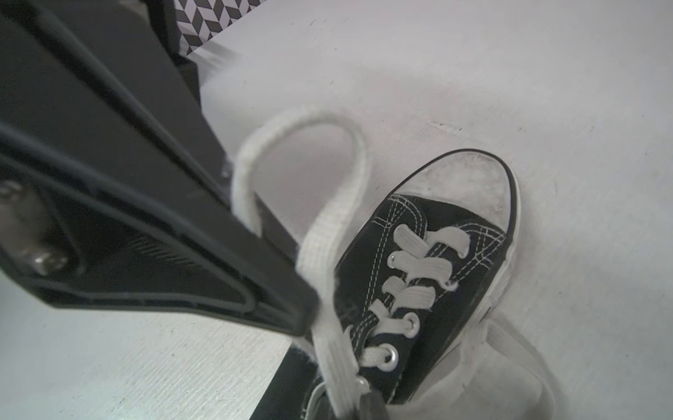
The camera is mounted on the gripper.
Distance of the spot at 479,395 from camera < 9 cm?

no

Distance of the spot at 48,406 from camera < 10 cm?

no

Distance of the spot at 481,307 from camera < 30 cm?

yes

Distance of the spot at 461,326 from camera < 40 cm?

yes

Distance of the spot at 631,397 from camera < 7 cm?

no

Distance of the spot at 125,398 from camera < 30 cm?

yes

